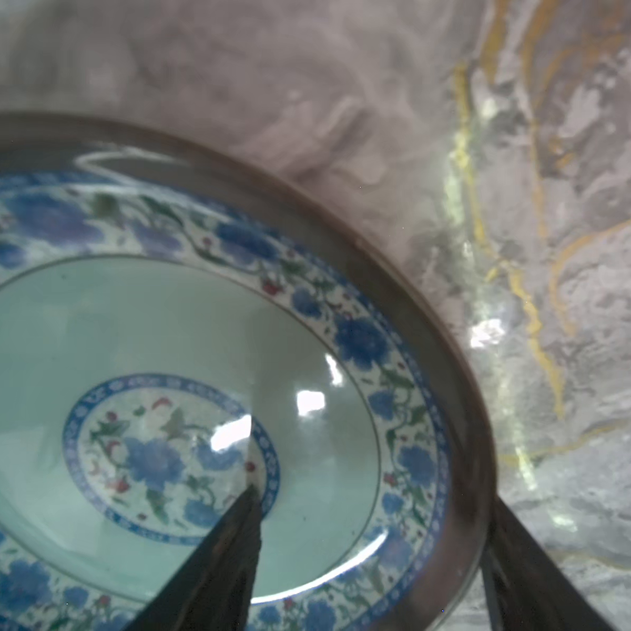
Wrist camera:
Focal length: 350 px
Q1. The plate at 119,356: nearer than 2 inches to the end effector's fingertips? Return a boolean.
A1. False

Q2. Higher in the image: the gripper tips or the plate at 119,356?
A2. The plate at 119,356

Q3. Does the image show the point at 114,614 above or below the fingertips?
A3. Below

